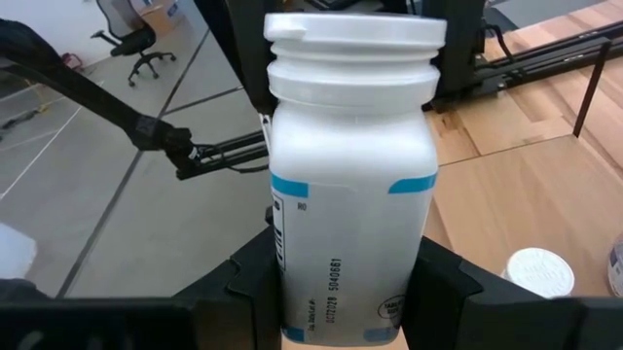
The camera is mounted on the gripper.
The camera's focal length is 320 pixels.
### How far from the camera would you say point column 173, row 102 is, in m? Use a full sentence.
Seen from the camera, point column 173, row 102 lies at a depth of 3.297 m.

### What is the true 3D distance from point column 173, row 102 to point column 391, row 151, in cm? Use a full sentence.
The estimated distance from point column 391, row 151 to point column 173, row 102 is 362.5 cm.

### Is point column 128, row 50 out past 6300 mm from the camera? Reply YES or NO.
NO

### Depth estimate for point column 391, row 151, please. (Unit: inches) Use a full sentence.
The depth of point column 391, row 151 is 2.4 in.

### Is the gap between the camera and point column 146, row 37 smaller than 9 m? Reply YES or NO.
YES

